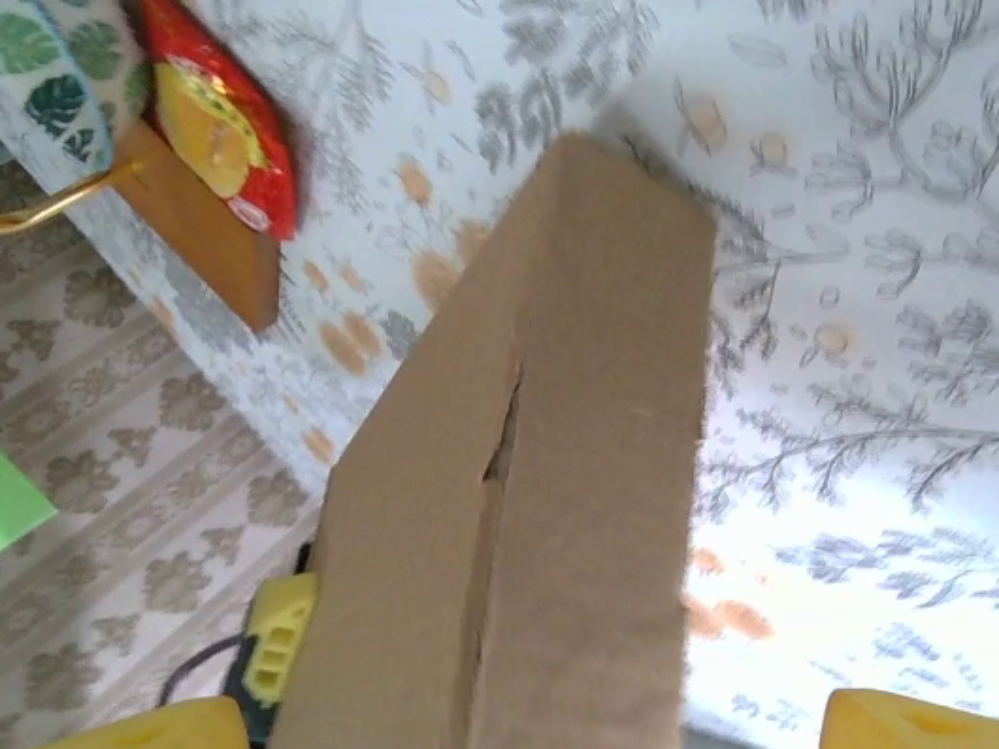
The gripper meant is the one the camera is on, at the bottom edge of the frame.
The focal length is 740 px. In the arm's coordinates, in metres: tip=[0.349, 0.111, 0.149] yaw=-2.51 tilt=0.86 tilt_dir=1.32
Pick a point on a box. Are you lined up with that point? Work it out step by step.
Box: pixel (475, 736)
Where the gripper would land if lowered vertically: (969, 210)
Offset right in the image ≈ -0.012 m
Offset up in the image ≈ -0.035 m
Image right, in the arm's axes = (cos(yaw), sin(yaw)) = (cos(-2.51), sin(-2.51)) = (-0.807, -0.590)
Image up, in the arm's axes = (-sin(yaw), cos(yaw)) = (0.590, -0.807)
Move = offset right · image right + offset up · image up = -0.012 · (-0.807, -0.590) + (-0.035) · (0.590, -0.807) = (-0.011, 0.035) m
Target = tip + move = (0.349, 0.111) + (-0.011, 0.035) = (0.338, 0.146) m
Distance to move = √((-0.011)² + 0.035²) = 0.037 m
Lined up (within 0.02 m)? 0.037 ≥ 0.02, so no
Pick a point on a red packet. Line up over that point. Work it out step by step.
Red packet: pixel (215, 117)
Where the gripper would land if lowered vertically: (969, 210)
Offset right in the image ≈ -0.292 m
Offset up in the image ≈ -0.080 m, ignoring height (the point only appears above the landing spot because of the viewpoint)
Image right, in the arm's axes = (cos(yaw), sin(yaw)) = (cos(-2.51), sin(-2.51)) = (-0.807, -0.590)
Image up, in the arm's axes = (-sin(yaw), cos(yaw)) = (0.590, -0.807)
Move = offset right · image right + offset up · image up = -0.292 · (-0.807, -0.590) + (-0.080) · (0.590, -0.807) = (0.188, 0.237) m
Target = tip + move = (0.349, 0.111) + (0.188, 0.237) = (0.537, 0.348) m
Distance to move = √(0.188² + 0.237²) = 0.303 m
Lined up already (within 0.02 m)? 0.303 ≥ 0.02, so no
